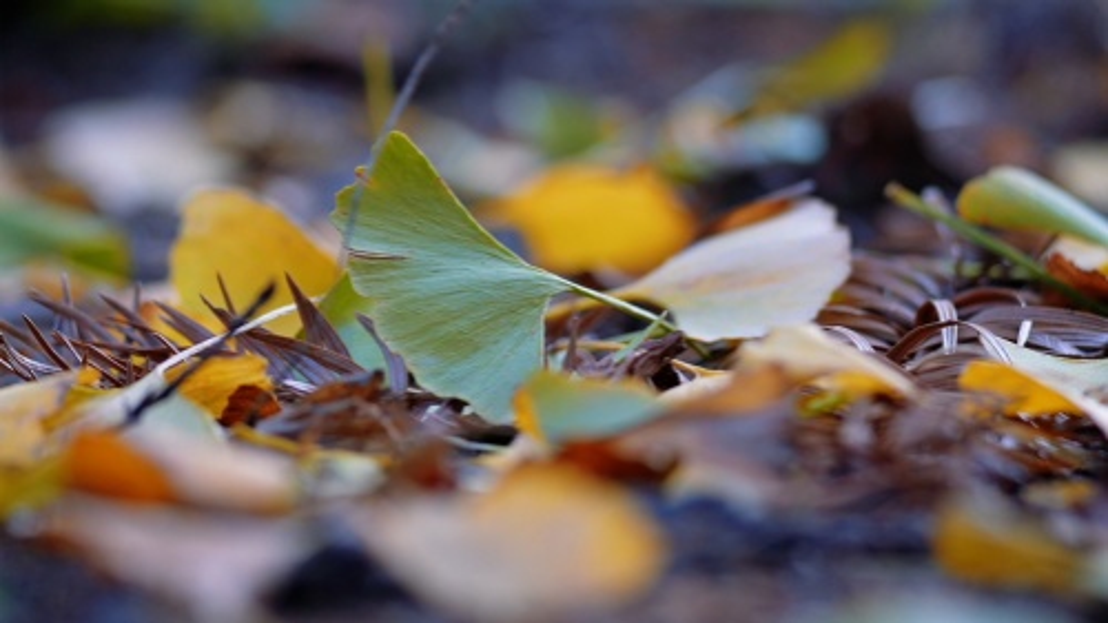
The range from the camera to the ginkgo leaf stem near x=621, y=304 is eighteen inches.
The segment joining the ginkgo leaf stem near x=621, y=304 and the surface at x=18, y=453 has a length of five inches.
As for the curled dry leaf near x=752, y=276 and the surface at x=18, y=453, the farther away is the curled dry leaf near x=752, y=276.
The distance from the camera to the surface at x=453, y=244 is seventeen inches.
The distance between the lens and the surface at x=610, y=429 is fourteen inches.
